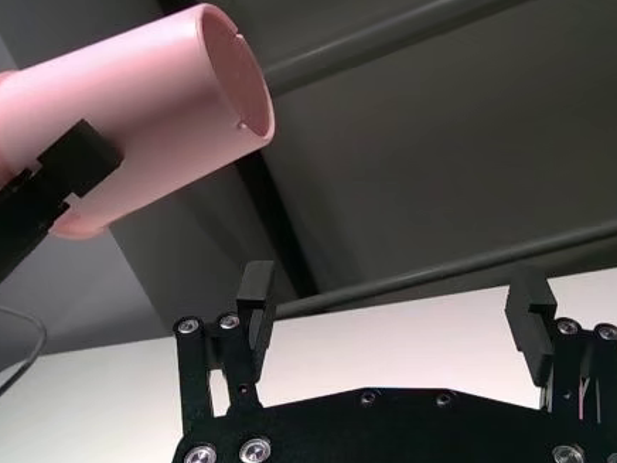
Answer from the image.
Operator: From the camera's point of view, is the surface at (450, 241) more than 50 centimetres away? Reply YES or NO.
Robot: YES
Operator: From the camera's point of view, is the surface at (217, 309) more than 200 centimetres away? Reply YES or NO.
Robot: NO
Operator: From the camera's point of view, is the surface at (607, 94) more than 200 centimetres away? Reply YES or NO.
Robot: NO
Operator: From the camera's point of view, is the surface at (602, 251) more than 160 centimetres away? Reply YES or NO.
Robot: NO
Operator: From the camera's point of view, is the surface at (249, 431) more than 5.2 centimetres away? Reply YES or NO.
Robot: YES
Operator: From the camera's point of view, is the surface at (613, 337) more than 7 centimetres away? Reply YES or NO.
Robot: YES
